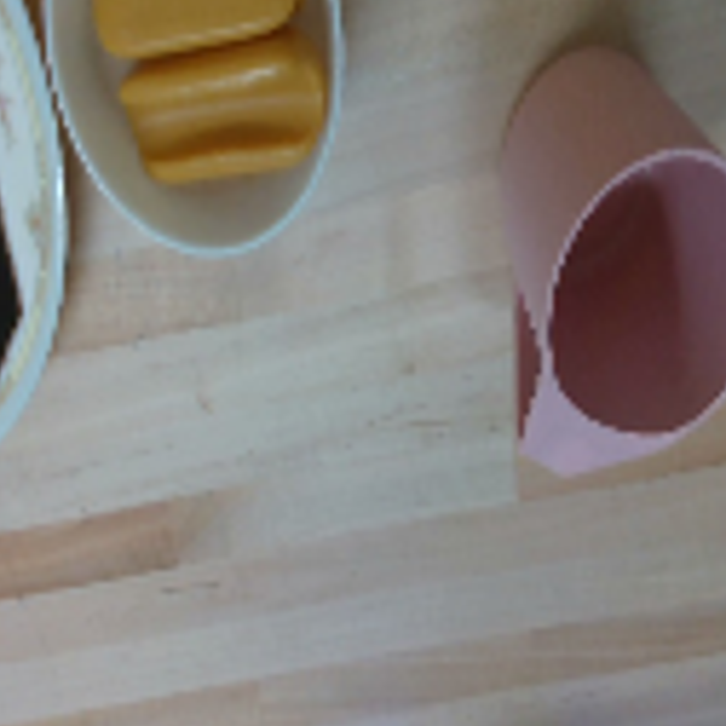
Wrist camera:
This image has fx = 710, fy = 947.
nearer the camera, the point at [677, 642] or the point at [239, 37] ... the point at [239, 37]
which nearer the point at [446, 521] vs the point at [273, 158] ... the point at [273, 158]
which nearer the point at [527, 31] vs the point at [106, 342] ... the point at [527, 31]
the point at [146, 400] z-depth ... 363 millimeters
